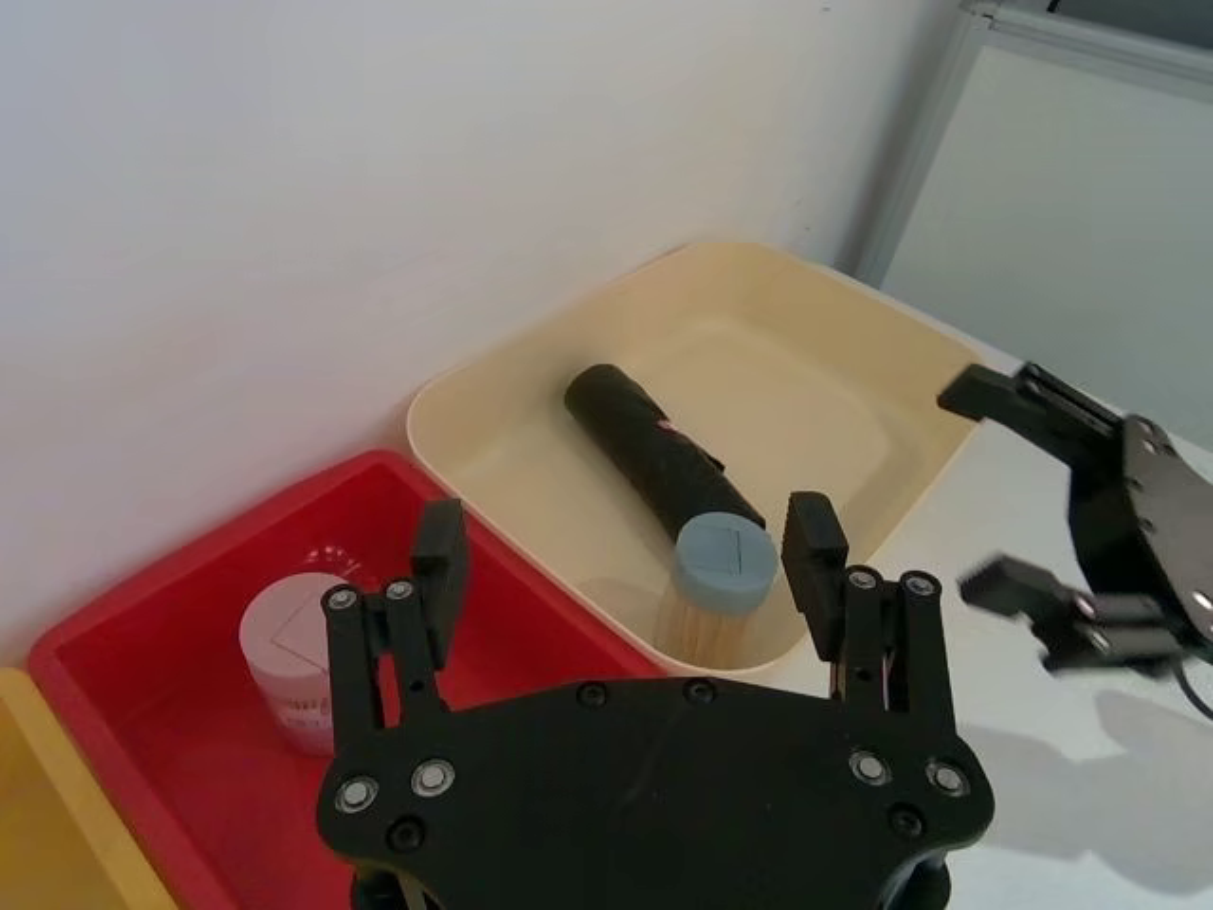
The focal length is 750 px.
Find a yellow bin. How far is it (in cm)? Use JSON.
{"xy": [48, 863], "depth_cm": 29.4}
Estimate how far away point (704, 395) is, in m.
0.604
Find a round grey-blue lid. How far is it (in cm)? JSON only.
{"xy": [726, 560], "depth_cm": 36.7}
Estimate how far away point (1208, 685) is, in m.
0.451
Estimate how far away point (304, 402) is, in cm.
36.8
